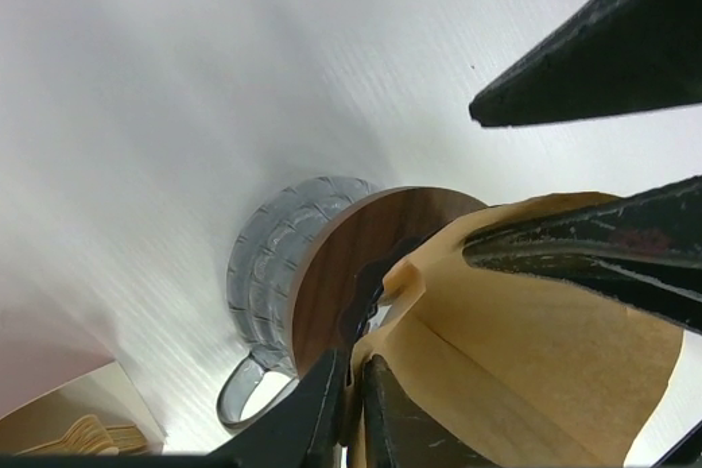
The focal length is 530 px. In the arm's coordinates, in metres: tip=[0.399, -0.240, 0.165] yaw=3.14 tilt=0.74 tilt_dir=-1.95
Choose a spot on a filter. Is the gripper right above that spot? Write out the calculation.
Filter: pixel (530, 340)
Where the gripper would land: (320, 337)
Offset right in the picture ≈ 0.062 m
Offset up in the picture ≈ 0.001 m
Picture right, in the arm's axes = (cos(yaw), sin(yaw)) = (cos(3.14), sin(3.14)) = (-1.000, 0.002)
Picture up, in the arm's axes = (-sin(yaw), cos(yaw)) = (-0.002, -1.000)
Move = offset right × picture right + offset up × picture up = 0.062 × (-1.000, 0.002) + 0.001 × (-0.002, -1.000) = (-0.062, -0.001) m
Goal = tip + move = (0.399, -0.240) + (-0.062, -0.001) = (0.337, -0.241) m
Distance to move = √((-0.062)² + (-0.001)²) = 0.062 m
Lined up (within 0.02 m)? 0.062 ≥ 0.02, so no
